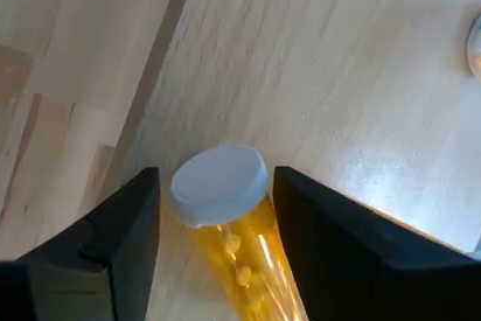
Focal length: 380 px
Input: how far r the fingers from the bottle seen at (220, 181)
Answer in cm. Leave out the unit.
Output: 0.9
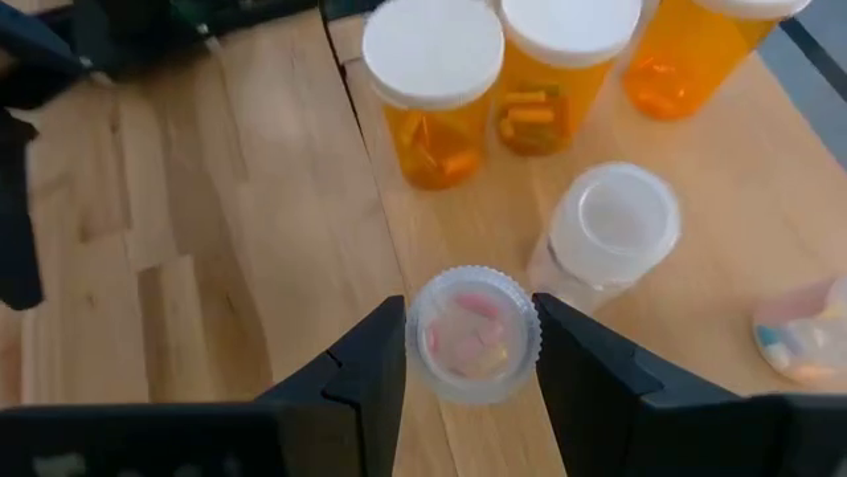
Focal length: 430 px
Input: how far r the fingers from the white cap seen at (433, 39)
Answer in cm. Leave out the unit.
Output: 8.6
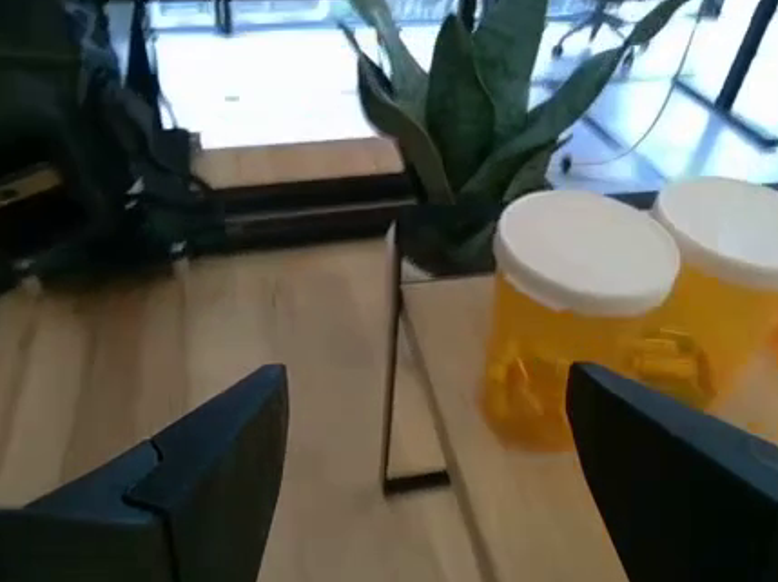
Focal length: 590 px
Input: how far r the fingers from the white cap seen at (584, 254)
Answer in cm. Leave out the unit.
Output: 5.8
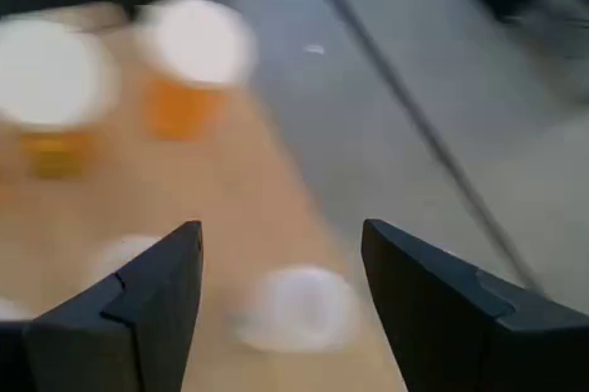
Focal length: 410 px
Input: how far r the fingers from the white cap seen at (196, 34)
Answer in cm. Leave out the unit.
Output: 10.7
